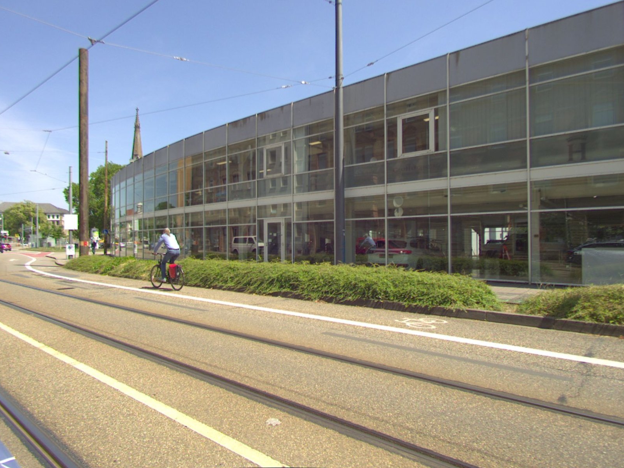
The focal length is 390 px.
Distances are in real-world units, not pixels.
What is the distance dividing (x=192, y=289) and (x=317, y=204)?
7.31 meters

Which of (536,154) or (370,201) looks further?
(370,201)

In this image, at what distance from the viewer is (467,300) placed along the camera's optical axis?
25.4 ft

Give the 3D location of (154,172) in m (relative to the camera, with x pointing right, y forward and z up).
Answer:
(-10.28, 24.67, 3.86)

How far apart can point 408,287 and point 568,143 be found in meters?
6.34

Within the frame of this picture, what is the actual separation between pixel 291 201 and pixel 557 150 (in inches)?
366

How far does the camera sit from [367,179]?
1429 cm

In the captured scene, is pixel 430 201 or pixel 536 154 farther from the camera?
pixel 430 201

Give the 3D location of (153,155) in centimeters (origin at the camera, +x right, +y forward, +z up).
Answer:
(-1033, 2471, 496)

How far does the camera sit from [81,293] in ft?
35.7

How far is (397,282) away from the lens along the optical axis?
861 cm

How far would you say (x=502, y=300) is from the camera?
8.02 metres

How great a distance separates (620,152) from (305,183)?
9.89 m

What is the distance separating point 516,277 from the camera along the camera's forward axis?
11.5 m

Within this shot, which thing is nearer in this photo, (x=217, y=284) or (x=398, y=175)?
(x=217, y=284)

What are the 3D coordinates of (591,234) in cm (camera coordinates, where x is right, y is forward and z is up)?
(802, 1185, -1)

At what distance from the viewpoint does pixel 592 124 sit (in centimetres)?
1063

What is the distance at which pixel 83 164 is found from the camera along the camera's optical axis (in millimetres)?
22149

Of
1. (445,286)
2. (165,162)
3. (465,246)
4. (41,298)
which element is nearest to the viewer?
(445,286)

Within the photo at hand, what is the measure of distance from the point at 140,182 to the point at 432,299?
2400 cm

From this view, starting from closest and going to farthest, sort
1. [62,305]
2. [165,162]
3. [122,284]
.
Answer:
1. [62,305]
2. [122,284]
3. [165,162]

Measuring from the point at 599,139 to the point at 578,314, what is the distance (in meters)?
6.05

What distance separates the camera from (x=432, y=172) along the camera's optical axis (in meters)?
12.9
